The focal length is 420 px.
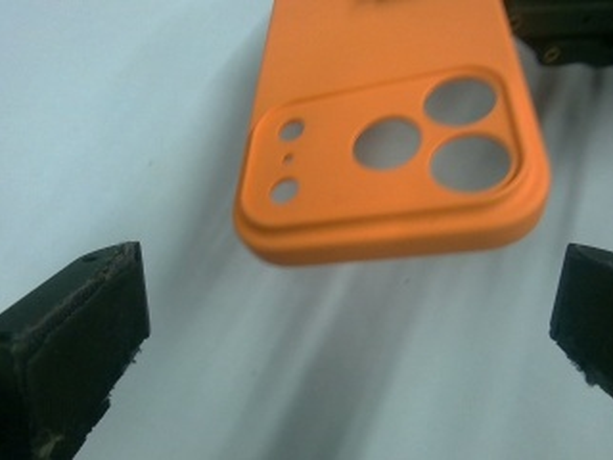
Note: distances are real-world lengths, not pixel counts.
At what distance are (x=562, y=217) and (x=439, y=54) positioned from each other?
130 millimetres

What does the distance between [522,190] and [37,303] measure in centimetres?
9.2

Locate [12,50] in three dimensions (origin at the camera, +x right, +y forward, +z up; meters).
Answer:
(-0.151, 0.214, 0.092)

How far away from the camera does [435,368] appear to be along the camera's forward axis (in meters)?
0.164

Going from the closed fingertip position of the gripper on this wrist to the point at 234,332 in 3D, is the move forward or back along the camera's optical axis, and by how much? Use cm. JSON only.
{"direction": "forward", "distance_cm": 5.0}

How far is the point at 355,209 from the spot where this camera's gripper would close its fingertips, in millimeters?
20

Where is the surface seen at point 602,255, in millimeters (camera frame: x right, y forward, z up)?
(57, 78, -5)

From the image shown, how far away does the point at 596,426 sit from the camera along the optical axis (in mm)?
160

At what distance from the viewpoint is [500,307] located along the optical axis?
0.579ft

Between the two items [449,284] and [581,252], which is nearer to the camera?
[581,252]

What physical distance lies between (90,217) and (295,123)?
110 millimetres

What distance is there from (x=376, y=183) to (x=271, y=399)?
9.7 cm

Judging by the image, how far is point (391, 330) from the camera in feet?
0.554

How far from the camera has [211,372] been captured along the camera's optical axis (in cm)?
15.7

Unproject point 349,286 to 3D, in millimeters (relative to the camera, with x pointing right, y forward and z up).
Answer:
(18, 175, -24)

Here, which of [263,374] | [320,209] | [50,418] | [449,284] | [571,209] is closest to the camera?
[50,418]

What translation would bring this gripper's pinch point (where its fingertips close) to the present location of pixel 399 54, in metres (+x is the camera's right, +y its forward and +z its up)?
(0.015, 0.003, 0.057)

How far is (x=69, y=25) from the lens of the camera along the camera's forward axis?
224 millimetres

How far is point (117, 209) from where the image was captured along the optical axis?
18.2 centimetres

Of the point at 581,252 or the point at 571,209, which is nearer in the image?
the point at 581,252

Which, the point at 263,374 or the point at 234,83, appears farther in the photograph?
the point at 234,83

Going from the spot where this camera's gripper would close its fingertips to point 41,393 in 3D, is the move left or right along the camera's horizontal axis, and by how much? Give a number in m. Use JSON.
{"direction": "left", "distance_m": 0.048}

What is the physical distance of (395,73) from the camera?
0.113 metres

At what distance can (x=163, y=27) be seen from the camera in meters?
0.228

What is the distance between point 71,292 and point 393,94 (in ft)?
0.287

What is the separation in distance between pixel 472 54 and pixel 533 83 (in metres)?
0.155

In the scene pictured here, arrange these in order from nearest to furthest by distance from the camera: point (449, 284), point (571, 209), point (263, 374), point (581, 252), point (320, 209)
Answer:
point (581, 252)
point (320, 209)
point (263, 374)
point (449, 284)
point (571, 209)
